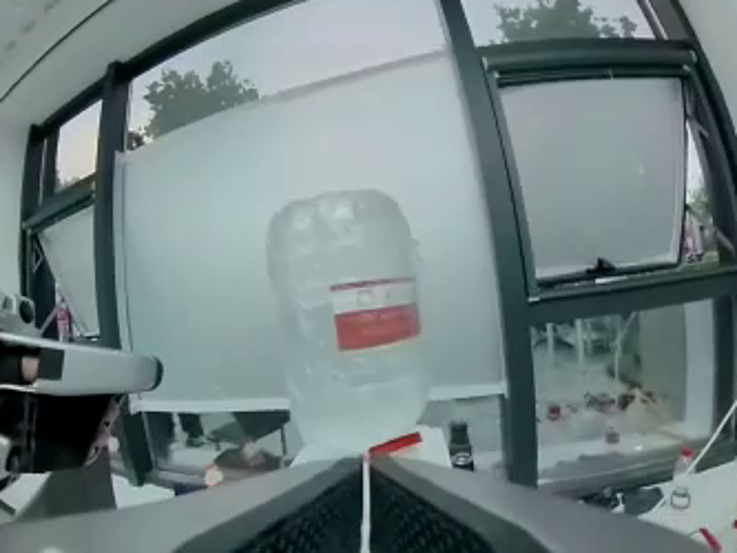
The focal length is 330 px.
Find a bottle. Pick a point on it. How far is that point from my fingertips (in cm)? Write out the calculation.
Where the fingertips would meet: pixel (339, 449), depth ≈ 10.7 cm
Bottle: pixel (341, 255), depth ≈ 49.7 cm
Ahead = object depth − fingertip depth = 49.7 − 10.7 = 39.0 cm
Right of the fingertips ≈ -2.0 cm
Down from the fingertips ≈ -10.8 cm
Straight-line distance = √(ahead² + right² + down²) = √(39.0² + (-2.0)² + (-10.8)²) = 40.5 cm
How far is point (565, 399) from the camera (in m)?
1.092
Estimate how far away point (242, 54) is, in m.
1.301
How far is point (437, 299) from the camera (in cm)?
107.8
